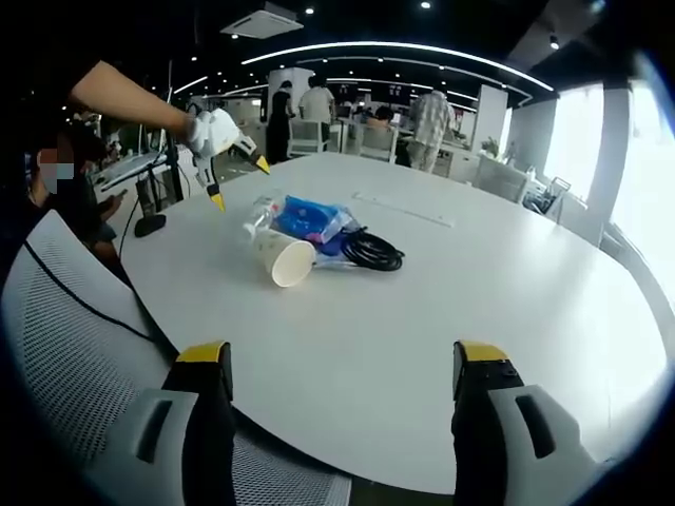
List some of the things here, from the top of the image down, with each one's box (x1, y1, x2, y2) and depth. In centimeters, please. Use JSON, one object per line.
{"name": "gray mesh chair", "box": [288, 120, 329, 157], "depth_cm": 274.2}
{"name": "gray mesh chair", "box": [358, 125, 399, 163], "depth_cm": 241.4}
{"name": "green potted plant", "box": [481, 137, 499, 158], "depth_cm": 256.6}
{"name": "blue plastic package", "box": [275, 196, 353, 245], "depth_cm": 41.5}
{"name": "coiled black cable", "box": [341, 228, 405, 272], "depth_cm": 38.2}
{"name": "white paper cup", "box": [253, 230, 315, 288], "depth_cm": 30.7}

